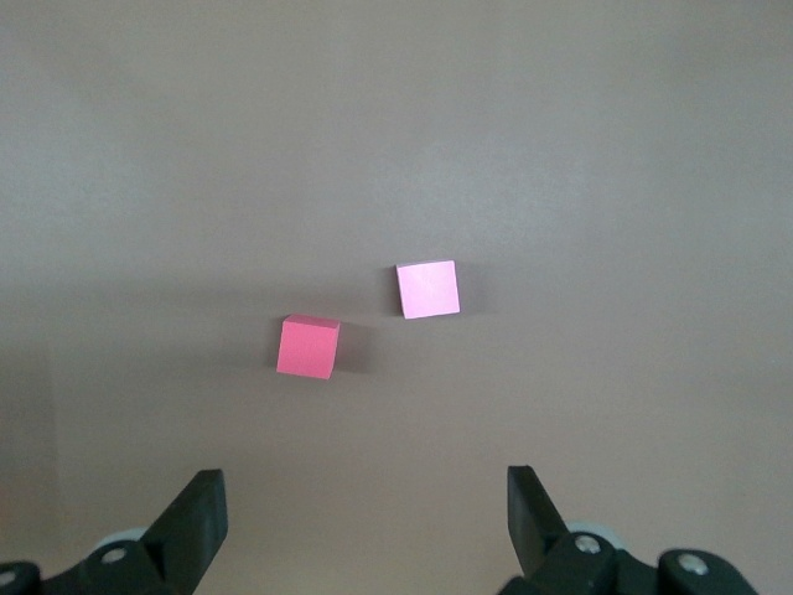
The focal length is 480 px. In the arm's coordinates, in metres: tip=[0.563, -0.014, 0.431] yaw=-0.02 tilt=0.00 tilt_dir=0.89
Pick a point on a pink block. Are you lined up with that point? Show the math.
Pink block: at (306, 353)
Where the gripper would land: (386, 307)
Error right in the image ≈ -0.090 m
Error up in the image ≈ -0.043 m
Image right, in the arm's axes = (cos(yaw), sin(yaw)) = (cos(-0.02), sin(-0.02)) = (1.000, -0.020)
Image up, in the arm's axes = (-sin(yaw), cos(yaw)) = (0.020, 1.000)
Move = error right · image right + error up · image up = -0.090 · (1.000, -0.020) + (-0.043) · (0.020, 1.000) = (-0.091, -0.041) m
New position = tip + move = (0.563, -0.014) + (-0.091, -0.041) = (0.472, -0.055) m
Length of the move = √((-0.091)² + (-0.041)²) = 0.100 m
Lined up (within 0.02 m)? 0.100 ≥ 0.02, so no
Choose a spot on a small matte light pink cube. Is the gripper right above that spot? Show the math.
Small matte light pink cube: at (428, 284)
Where the gripper would land: (386, 307)
Error right in the image ≈ 0.047 m
Error up in the image ≈ 0.034 m
Image right, in the arm's axes = (cos(yaw), sin(yaw)) = (cos(-0.02), sin(-0.02)) = (1.000, -0.020)
Image up, in the arm's axes = (-sin(yaw), cos(yaw)) = (0.020, 1.000)
Move = error right · image right + error up · image up = 0.047 · (1.000, -0.020) + 0.034 · (0.020, 1.000) = (0.048, 0.033) m
New position = tip + move = (0.563, -0.014) + (0.048, 0.033) = (0.611, 0.019) m
Length of the move = √(0.048² + 0.033²) = 0.058 m
Lined up (within 0.02 m)? 0.058 ≥ 0.02, so no
